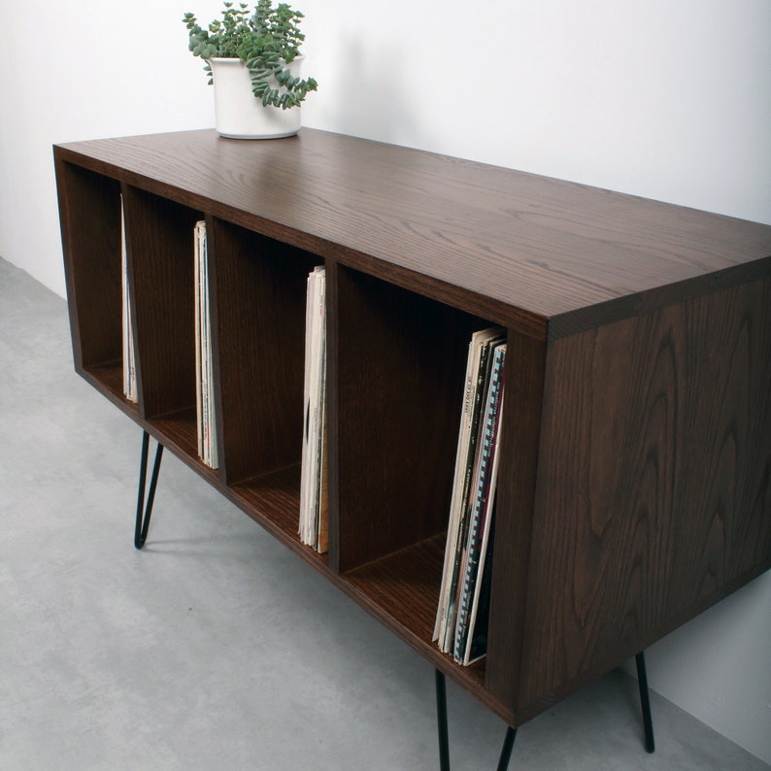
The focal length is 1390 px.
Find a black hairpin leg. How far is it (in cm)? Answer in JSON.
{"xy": [141, 492], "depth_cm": 196.3}
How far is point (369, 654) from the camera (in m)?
1.782
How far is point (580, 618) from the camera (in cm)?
129.8
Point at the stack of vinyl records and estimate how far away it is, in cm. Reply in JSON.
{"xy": [472, 505], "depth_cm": 133.1}
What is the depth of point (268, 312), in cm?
158.2
